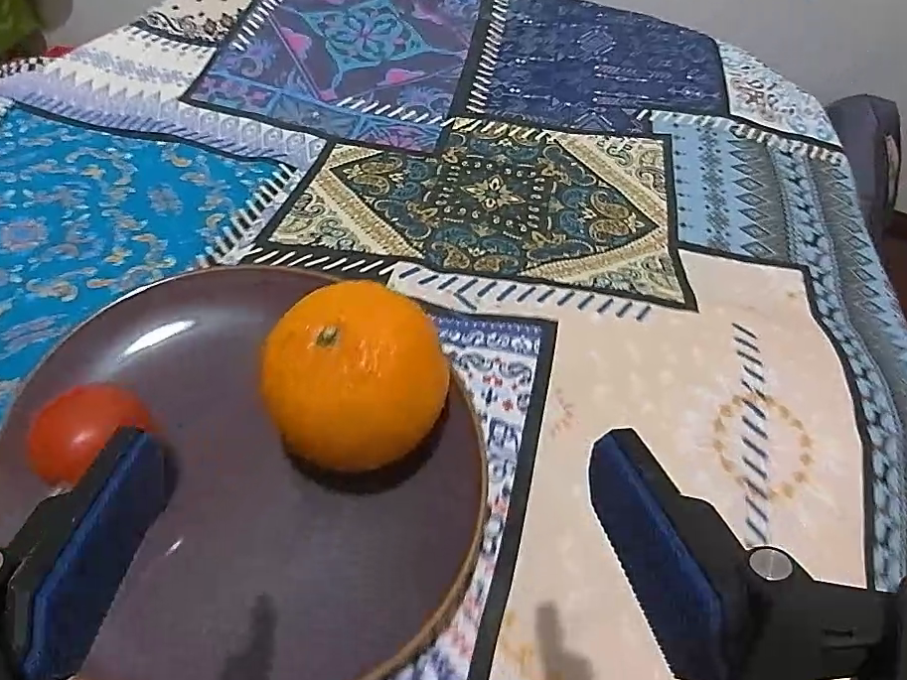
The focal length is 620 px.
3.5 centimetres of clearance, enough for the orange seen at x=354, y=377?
no
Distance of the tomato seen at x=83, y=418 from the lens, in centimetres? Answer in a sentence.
Seen from the camera, the tomato seen at x=83, y=418 lies at a depth of 19.6 centimetres.
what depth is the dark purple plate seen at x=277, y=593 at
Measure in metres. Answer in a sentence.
The dark purple plate seen at x=277, y=593 sits 0.193 metres from the camera.
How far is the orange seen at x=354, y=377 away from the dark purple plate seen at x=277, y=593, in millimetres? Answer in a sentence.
The orange seen at x=354, y=377 and the dark purple plate seen at x=277, y=593 sit about 82 millimetres from each other.
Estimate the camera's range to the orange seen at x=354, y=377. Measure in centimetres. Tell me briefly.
The orange seen at x=354, y=377 sits 19.6 centimetres from the camera.
